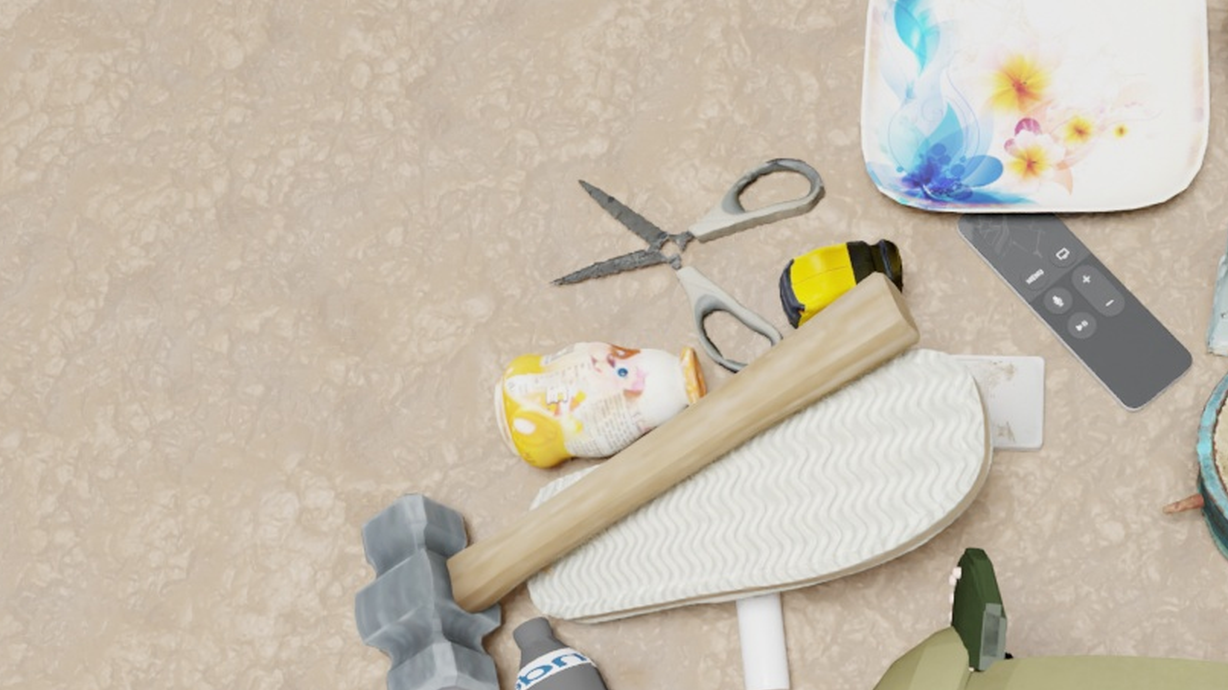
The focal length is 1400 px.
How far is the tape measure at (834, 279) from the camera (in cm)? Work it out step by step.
Edges: (779, 297), (900, 253)
Real span parallel to the image plane ≈ 6.8 cm
Span in the image = √((900 − 779)² + (297 − 253)²) = 129 px
Depth = focal length × real span / span in the image = 1400 × 6.8 / 129 = 73.8 cm
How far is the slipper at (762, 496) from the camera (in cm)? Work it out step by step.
Edges: (542, 613), (973, 373)
Real span parallel to the image plane ≈ 24.9 cm
Span in the image = √((973 − 542)² + (613 − 373)²) = 493 px
Depth = focal length × real span / span in the image = 1400 × 24.9 / 493 = 70.7 cm
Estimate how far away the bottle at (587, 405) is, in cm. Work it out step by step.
Edges: (497, 419), (703, 374)
Real span parallel to the image plane ≈ 11.4 cm
Span in the image = √((703 − 497)² + (419 − 374)²) = 211 px
Depth = focal length × real span / span in the image = 1400 × 11.4 / 211 = 75.6 cm
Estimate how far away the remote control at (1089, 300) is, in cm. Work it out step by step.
Edges: (965, 214), (1146, 404)
Real span parallel to the image plane ≈ 14.2 cm
Span in the image = √((1146 − 965)² + (404 − 214)²) = 262 px
Depth = focal length × real span / span in the image = 1400 × 14.2 / 262 = 75.9 cm
